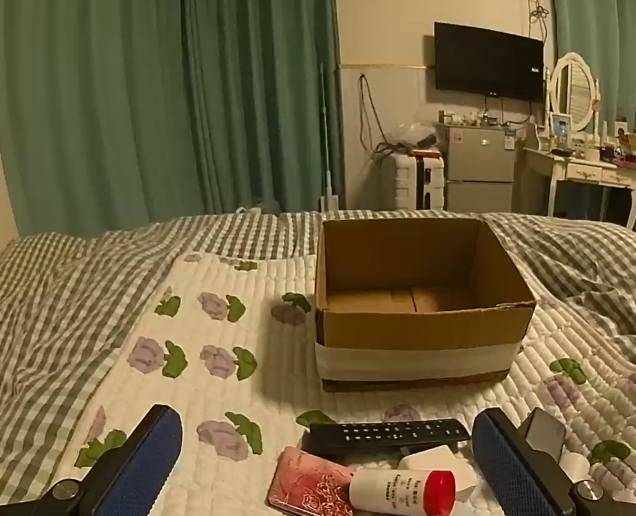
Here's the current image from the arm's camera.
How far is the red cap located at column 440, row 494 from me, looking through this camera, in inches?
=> 8.4 in
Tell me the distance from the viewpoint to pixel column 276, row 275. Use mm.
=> 579 mm
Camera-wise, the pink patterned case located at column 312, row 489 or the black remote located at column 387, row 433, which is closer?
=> The pink patterned case
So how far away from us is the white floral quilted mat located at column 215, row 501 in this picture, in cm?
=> 20.4 cm
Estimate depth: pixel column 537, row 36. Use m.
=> 1.902 m
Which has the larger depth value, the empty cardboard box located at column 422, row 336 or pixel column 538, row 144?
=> Pixel column 538, row 144
